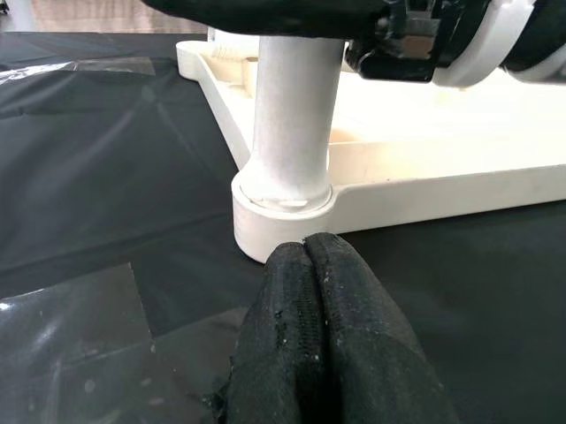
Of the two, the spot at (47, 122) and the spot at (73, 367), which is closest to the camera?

spot at (73, 367)

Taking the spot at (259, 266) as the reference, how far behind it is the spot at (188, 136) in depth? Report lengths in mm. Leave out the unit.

111

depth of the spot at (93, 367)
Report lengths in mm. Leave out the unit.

140

